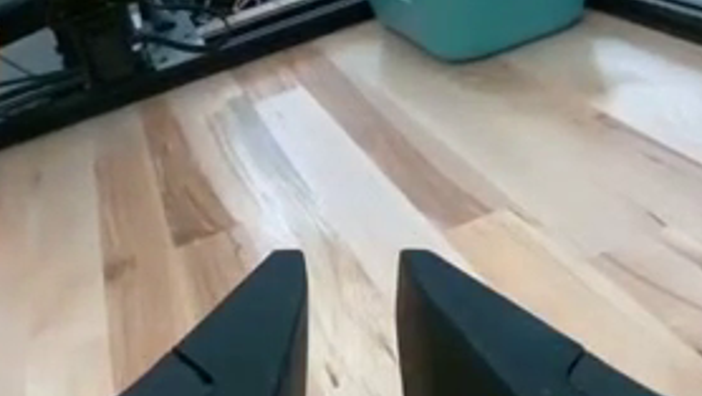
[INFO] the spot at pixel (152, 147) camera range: 60.7 centimeters
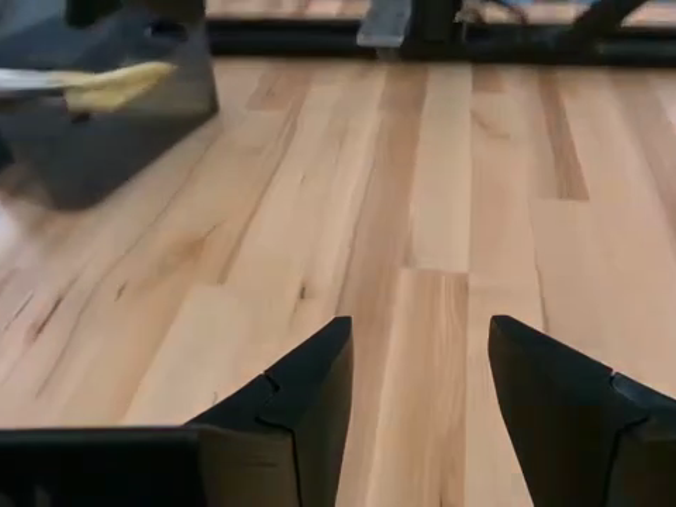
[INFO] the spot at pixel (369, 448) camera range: 21.7 centimeters
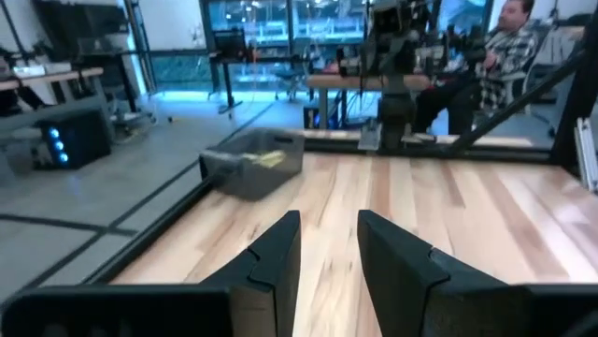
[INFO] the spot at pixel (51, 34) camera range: 315.9 centimeters
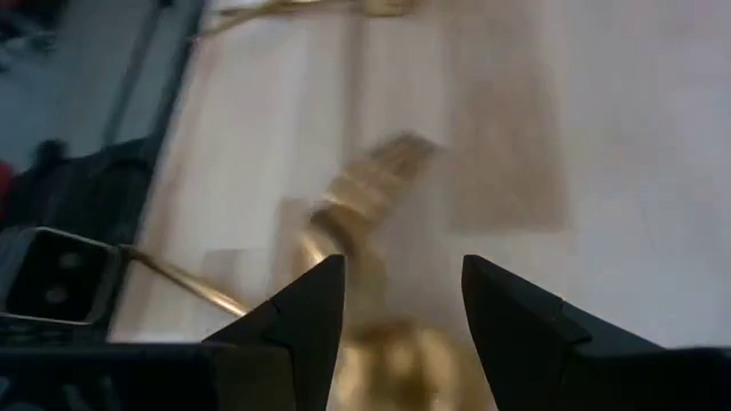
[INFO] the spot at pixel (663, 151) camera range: 14.1 centimeters
